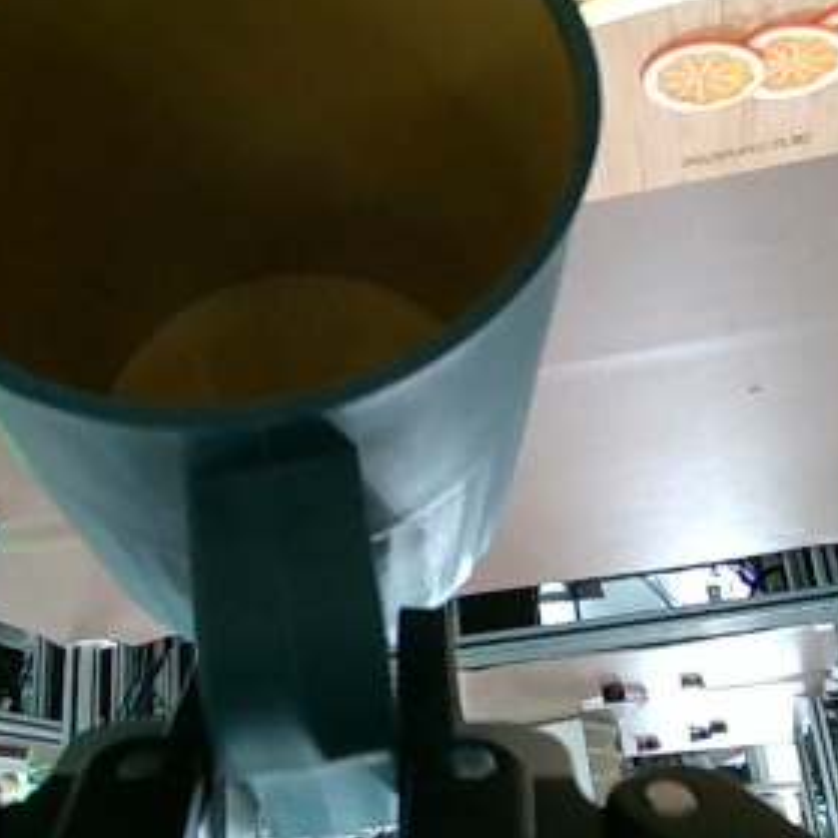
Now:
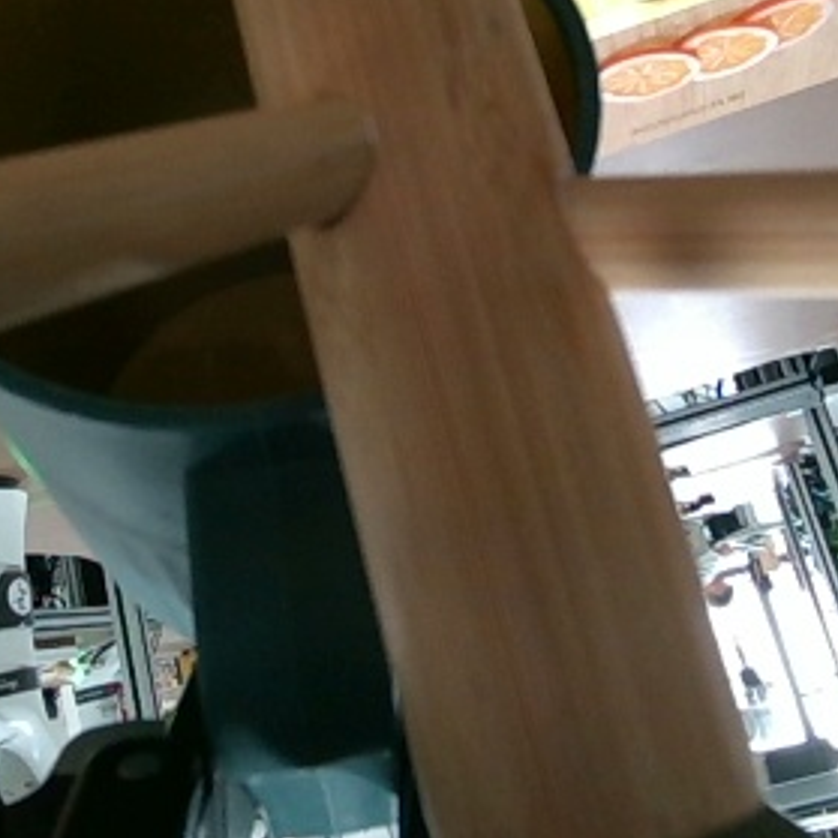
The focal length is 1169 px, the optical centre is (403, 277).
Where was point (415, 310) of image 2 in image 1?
moved
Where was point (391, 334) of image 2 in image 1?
moved
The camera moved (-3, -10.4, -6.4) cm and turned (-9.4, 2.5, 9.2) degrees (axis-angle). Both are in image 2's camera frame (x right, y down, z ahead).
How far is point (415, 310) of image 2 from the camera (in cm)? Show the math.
Match in image 1: it moved, so can't triangulate
Depth ≈ 8.3 cm
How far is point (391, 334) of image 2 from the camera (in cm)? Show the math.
Match in image 1: it moved, so can't triangulate
Depth ≈ 8.4 cm
